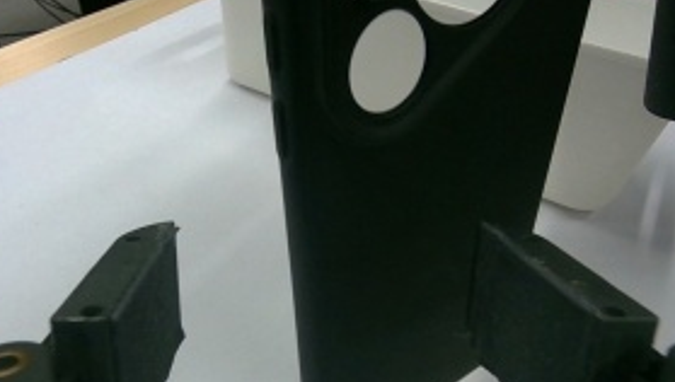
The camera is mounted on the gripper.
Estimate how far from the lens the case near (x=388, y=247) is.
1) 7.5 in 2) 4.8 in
2
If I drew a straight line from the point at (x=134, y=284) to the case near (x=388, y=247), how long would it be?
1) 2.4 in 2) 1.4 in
1
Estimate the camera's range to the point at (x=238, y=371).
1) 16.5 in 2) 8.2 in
2
